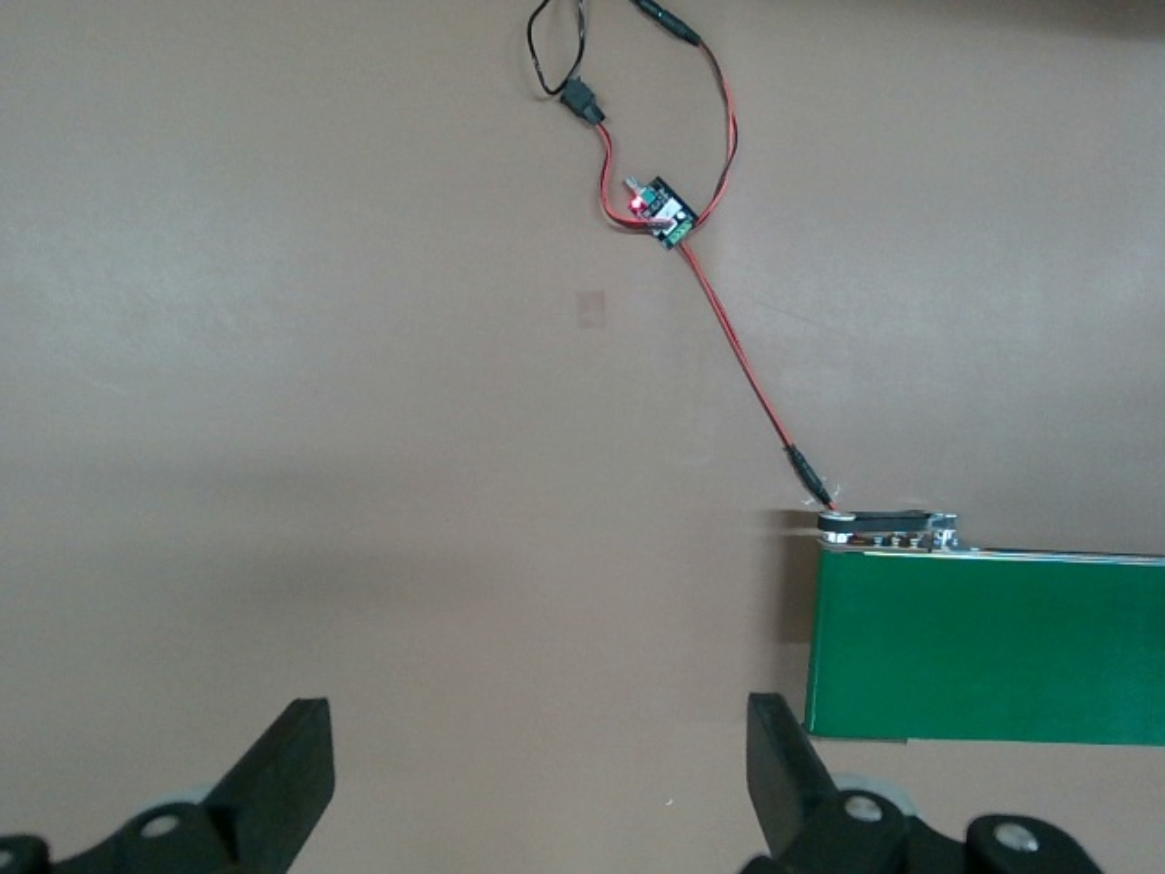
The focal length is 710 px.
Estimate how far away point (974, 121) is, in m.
0.57
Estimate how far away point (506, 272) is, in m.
0.57
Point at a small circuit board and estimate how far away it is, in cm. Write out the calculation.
Location: (652, 201)
Endpoints: (628, 178), (685, 236)
Size in pixels = sqrt((685 - 628)^2 + (236 - 178)^2) = 81 px
Physical size: about 6.6 cm
Distance from the camera = focal length * physical size / size in pixels = 710 * 6.6 / 81 = 57.9 cm
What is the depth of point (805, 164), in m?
0.57
